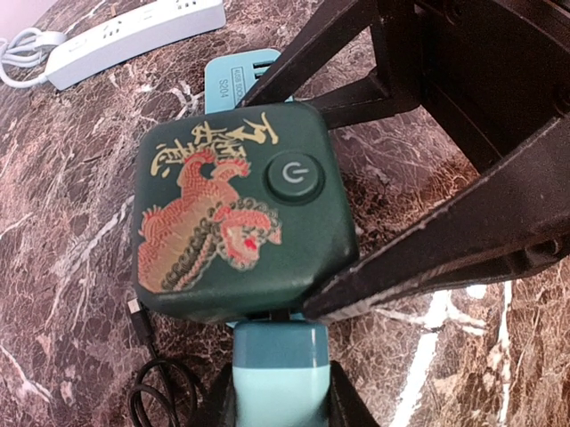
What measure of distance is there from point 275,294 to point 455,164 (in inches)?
6.47

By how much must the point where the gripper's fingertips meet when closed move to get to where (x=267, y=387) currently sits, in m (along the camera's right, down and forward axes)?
(-0.005, -0.009, -0.021)

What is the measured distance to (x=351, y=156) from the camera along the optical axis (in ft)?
0.581

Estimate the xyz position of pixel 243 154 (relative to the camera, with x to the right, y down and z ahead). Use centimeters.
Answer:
(-0.9, -1.5, 7.7)

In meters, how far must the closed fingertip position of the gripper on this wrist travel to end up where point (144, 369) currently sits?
0.093

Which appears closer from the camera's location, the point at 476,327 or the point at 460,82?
the point at 460,82

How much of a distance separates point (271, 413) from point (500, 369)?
146 millimetres

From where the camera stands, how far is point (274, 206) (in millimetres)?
70

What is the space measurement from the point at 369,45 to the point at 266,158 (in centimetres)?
19.6

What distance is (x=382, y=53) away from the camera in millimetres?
96

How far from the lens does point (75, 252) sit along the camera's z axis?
168mm

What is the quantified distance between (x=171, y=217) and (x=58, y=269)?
158 mm

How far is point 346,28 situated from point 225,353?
15.1 cm

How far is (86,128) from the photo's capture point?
0.664ft

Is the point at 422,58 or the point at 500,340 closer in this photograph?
the point at 422,58

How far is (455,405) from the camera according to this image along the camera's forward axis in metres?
0.124

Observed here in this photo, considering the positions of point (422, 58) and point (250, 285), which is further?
point (422, 58)

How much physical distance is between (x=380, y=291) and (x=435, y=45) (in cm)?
9.1

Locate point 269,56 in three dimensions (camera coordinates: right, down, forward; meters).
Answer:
(-0.005, -0.097, 0.170)

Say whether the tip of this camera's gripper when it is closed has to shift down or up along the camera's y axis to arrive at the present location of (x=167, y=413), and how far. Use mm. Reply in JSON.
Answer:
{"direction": "down", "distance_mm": 52}

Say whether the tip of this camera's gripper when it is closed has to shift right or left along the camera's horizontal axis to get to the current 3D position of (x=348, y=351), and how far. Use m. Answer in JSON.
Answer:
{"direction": "right", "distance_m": 0.033}

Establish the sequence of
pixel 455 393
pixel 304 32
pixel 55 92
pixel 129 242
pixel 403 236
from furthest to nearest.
1. pixel 55 92
2. pixel 129 242
3. pixel 455 393
4. pixel 304 32
5. pixel 403 236

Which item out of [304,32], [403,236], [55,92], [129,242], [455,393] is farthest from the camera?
[55,92]

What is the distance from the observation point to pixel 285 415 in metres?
0.069

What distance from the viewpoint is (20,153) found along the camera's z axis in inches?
8.01

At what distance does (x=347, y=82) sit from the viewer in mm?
197

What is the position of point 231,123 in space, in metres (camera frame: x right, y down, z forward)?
(-0.013, -0.025, 0.081)
